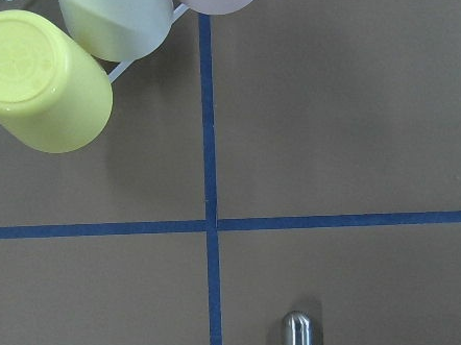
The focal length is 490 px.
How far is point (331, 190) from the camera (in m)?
0.405
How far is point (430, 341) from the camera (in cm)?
40.3
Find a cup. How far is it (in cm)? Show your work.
Pixel: (27, 72)
Edge pixels: (0, 122), (71, 40)
Size in the image = sqrt((71 - 0)^2 + (122 - 40)^2) = 108 px
Real size: about 5.9 cm
Depth = focal length * real size / size in the image = 490 * 5.9 / 108 = 26.8 cm
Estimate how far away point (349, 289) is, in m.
0.404
